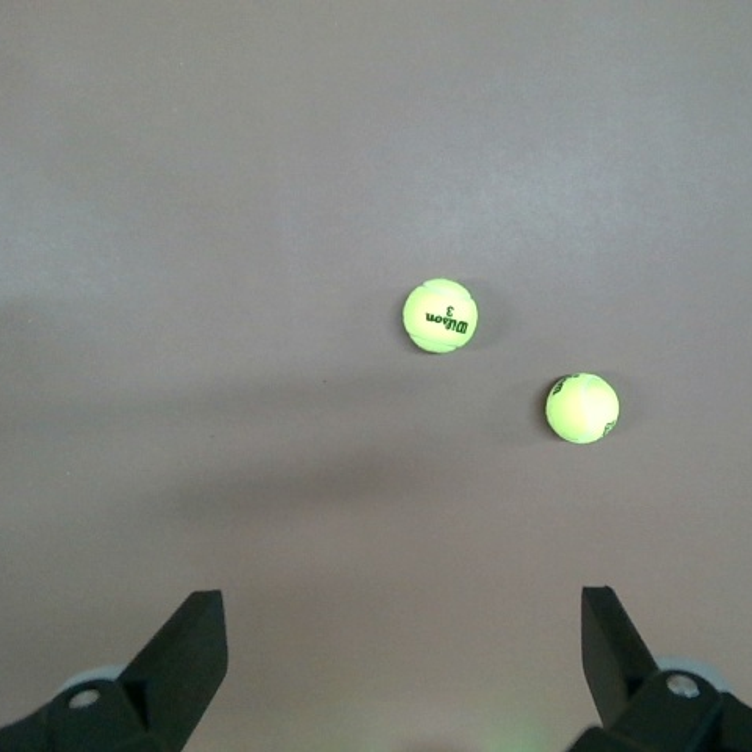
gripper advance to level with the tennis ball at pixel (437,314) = 0.390 m
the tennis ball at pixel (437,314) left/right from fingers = 0.009 m right
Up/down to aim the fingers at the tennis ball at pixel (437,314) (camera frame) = Up
